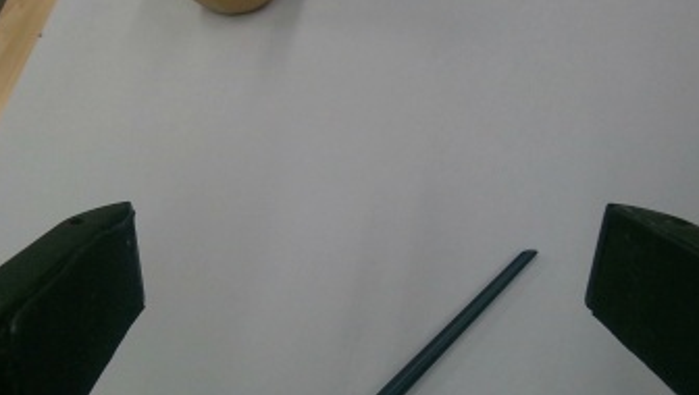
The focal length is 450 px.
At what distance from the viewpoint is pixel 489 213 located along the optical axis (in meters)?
0.22

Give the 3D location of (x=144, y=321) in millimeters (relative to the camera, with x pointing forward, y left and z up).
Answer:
(235, 111, -67)

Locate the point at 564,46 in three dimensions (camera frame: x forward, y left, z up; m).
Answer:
(0.246, -0.112, 0.079)

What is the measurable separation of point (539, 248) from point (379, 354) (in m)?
0.09

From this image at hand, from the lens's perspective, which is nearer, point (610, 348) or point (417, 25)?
point (610, 348)

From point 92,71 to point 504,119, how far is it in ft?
0.93

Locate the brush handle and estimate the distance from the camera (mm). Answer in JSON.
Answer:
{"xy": [435, 350], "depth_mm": 197}

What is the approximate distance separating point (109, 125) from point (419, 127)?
0.21 m

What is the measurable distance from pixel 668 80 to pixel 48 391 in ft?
0.89

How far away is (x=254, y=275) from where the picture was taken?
0.765 feet

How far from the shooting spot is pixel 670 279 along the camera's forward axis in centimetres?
7.9

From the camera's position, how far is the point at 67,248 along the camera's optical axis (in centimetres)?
6.8

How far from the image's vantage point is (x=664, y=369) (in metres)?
0.08

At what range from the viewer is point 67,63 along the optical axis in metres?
0.33

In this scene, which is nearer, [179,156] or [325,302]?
[325,302]

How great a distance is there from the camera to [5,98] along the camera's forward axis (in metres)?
0.36

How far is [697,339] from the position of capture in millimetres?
75

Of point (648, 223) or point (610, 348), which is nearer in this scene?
point (648, 223)
